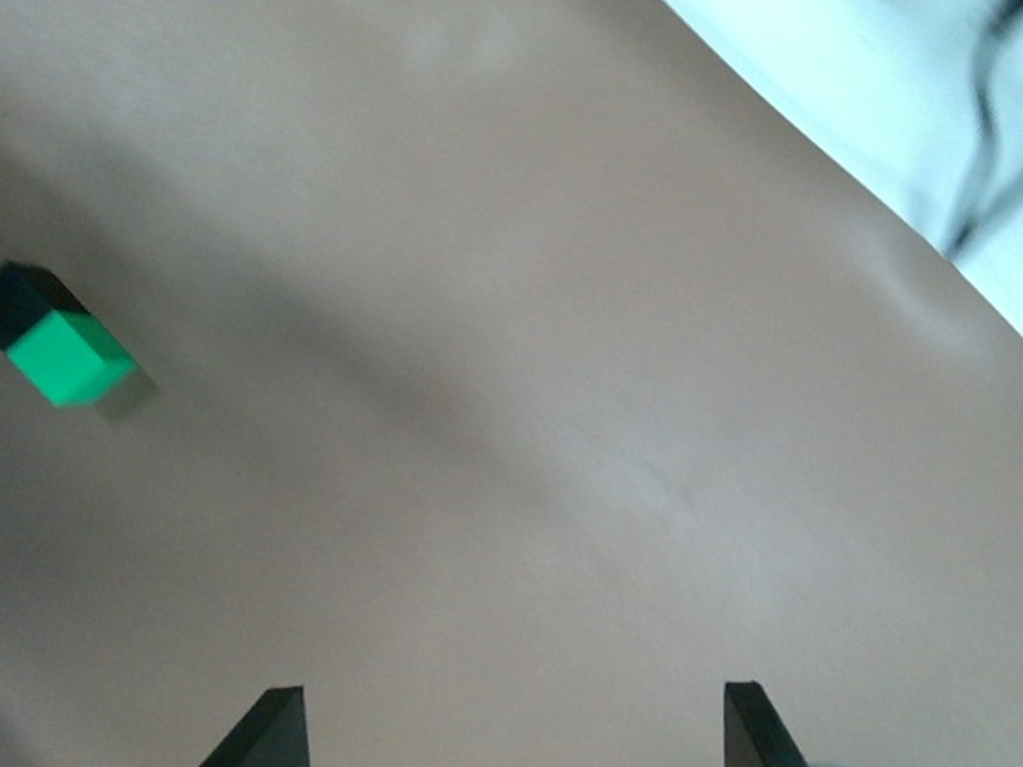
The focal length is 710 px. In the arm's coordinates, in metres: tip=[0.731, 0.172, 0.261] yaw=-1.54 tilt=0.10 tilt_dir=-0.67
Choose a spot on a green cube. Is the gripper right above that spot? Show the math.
Green cube: at (74, 356)
Spot straight below the gripper: (512, 521)
Gap right in the image ~ -0.221 m
Gap up in the image ~ 0.097 m
Image right, in the arm's axes = (cos(yaw), sin(yaw)) = (cos(-1.54), sin(-1.54)) = (0.031, -1.000)
Image up, in the arm's axes = (-sin(yaw), cos(yaw)) = (1.000, 0.031)
Move = gap right * image right + gap up * image up = -0.221 * (0.031, -1.000) + 0.097 * (1.000, 0.031) = (0.090, 0.224) m
New position = tip + move = (0.731, 0.172) + (0.090, 0.224) = (0.821, 0.396) m
Length of the move = sqrt(0.090**2 + 0.224**2) = 0.241 m
Lined up (within 0.02 m)? 0.241 >= 0.02, so no
